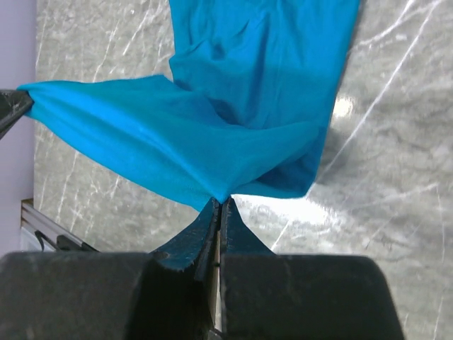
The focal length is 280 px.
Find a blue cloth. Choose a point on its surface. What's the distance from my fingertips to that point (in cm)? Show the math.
Where the fingertips would meet: pixel (222, 203), depth ≈ 14.9 cm
Blue cloth: pixel (267, 69), depth ≈ 30.9 cm
Forward = object depth - fingertip depth = 30.9 - 14.9 = 16.0 cm
Right of the fingertips ≈ 4.5 cm
Down from the fingertips ≈ -12.9 cm
Total distance = √(forward² + right² + down²) = √(16.0² + 4.5² + (-12.9)²) = 21.0 cm
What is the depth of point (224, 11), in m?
0.328
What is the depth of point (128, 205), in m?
0.475
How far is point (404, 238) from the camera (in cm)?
25.8
